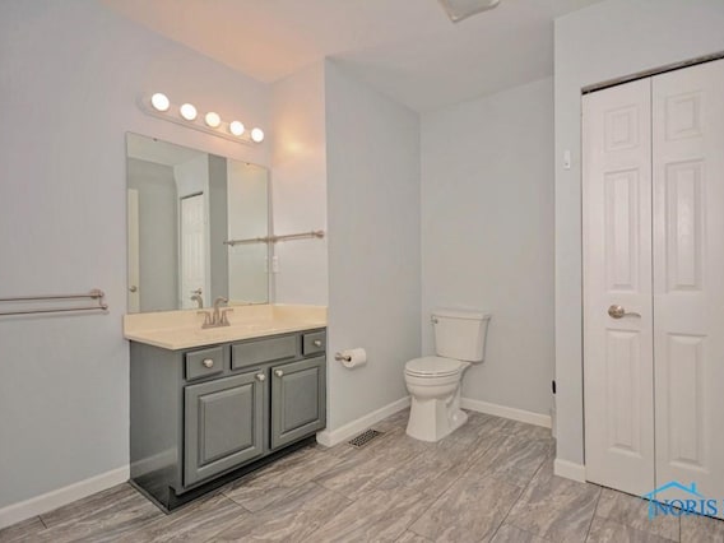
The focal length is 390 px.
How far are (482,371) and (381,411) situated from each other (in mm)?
847

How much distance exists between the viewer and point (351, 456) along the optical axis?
7.79 ft

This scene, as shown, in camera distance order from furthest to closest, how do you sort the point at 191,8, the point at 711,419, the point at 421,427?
the point at 421,427 > the point at 191,8 > the point at 711,419

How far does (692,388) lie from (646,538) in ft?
2.20

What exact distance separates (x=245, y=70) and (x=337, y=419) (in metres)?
2.43

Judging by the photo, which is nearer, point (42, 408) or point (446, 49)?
point (42, 408)

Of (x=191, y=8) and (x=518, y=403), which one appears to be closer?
(x=191, y=8)

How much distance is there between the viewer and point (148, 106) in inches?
89.2

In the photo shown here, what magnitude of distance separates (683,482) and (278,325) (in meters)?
2.24

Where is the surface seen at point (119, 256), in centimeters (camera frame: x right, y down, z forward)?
(-129, -8, 215)

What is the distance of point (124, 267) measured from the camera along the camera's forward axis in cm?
217

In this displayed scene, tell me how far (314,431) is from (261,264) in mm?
1192

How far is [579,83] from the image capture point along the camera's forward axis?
2.00 meters

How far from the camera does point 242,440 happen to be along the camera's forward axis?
82.1 inches

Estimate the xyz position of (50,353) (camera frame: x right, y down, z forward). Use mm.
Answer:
(-1473, 390, 1924)

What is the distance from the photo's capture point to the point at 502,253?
9.68 ft

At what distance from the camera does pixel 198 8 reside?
81.8 inches

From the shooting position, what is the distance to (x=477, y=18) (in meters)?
2.10

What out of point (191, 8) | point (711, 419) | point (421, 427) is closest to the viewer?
point (711, 419)

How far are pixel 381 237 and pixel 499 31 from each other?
1.49 m

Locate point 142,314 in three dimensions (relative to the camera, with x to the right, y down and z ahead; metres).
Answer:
(-1.21, 0.24, 2.22)

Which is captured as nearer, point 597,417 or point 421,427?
point 597,417

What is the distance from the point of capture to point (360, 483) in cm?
206
